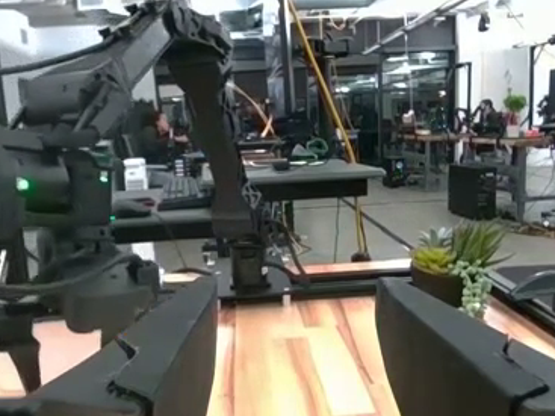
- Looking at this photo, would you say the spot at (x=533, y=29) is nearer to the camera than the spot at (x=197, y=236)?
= No
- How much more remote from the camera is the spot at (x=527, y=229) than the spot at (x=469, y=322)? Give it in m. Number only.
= 4.133
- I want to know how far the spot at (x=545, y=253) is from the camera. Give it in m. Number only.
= 3.563
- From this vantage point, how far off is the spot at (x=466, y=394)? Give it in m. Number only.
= 0.071
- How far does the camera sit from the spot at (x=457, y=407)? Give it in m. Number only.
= 0.074
